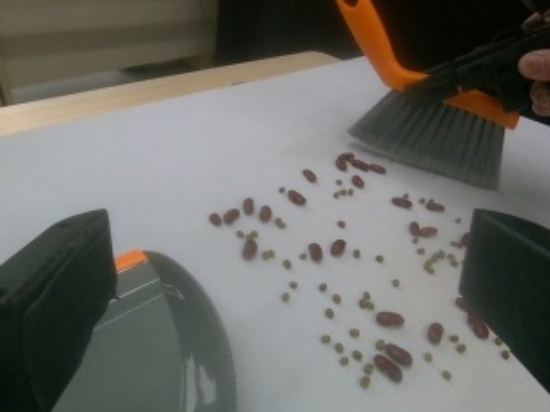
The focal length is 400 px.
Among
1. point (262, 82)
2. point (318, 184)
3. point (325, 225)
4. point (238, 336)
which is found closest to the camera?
point (238, 336)

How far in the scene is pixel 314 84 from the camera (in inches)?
20.72

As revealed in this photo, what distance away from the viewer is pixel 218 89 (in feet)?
1.52

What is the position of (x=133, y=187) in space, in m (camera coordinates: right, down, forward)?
(-0.109, -0.014, 0.296)

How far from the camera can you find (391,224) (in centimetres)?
31.3

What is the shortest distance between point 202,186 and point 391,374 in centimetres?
18.8

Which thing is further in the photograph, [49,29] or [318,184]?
[49,29]

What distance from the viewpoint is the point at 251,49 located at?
1507mm

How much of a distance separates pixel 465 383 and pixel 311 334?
8.3cm

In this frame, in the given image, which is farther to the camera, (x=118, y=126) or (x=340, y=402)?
(x=118, y=126)

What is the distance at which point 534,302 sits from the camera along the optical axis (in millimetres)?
75

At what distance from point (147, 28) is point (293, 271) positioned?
1.50 metres

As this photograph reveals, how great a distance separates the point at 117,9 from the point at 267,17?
1.780ft

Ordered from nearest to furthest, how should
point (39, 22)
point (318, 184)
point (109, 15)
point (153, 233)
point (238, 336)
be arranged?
point (238, 336) < point (153, 233) < point (318, 184) < point (39, 22) < point (109, 15)

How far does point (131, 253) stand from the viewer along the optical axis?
240 millimetres

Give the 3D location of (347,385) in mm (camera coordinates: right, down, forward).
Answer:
(36, 91, 202)

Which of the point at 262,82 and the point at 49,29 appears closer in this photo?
the point at 262,82

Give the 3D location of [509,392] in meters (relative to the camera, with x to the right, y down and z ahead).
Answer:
(0.123, 0.098, 0.216)

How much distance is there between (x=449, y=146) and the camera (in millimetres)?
411

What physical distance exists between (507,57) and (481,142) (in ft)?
0.46

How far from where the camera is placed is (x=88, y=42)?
136.2 centimetres

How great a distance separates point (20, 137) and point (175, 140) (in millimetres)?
133

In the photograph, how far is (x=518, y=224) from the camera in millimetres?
84
